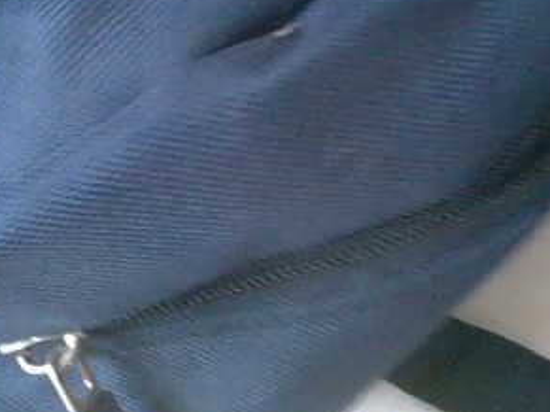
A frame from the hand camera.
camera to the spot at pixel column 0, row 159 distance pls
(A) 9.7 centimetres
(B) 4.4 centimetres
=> A
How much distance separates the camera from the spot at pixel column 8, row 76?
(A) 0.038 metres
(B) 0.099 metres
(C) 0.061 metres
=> B
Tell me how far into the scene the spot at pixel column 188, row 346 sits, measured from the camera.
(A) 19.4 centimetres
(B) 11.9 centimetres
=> B
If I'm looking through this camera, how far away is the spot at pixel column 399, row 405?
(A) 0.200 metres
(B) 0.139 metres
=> A
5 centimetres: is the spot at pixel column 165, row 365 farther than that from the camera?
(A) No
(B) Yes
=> B
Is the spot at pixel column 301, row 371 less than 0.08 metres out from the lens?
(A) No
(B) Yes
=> A
